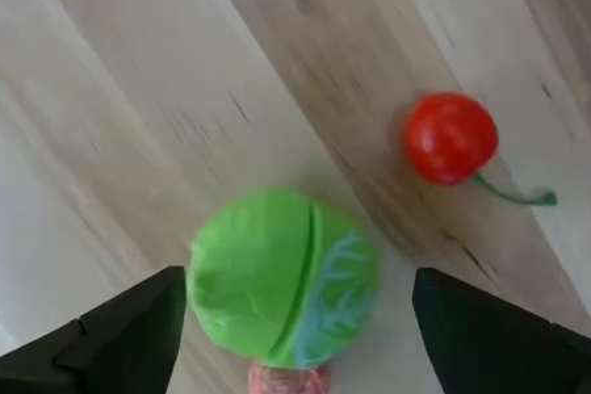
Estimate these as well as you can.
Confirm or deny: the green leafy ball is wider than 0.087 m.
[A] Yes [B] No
[B] No
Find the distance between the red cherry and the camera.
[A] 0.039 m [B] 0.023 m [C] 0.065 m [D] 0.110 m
[D] 0.110 m
